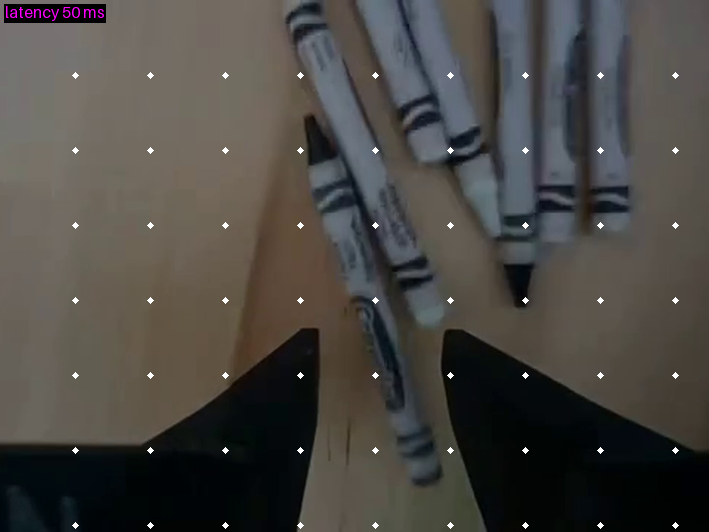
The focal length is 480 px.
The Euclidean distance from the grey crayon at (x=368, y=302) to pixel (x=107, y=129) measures 0.07 m.
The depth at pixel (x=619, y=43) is 0.11 m.
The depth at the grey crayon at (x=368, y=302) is 0.11 m.
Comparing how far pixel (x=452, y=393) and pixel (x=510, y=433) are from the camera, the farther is pixel (x=452, y=393).
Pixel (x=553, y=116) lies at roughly 0.11 m from the camera.
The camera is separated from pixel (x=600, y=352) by 0.12 m.
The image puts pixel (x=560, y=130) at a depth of 0.11 m.
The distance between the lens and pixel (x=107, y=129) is 0.11 m.
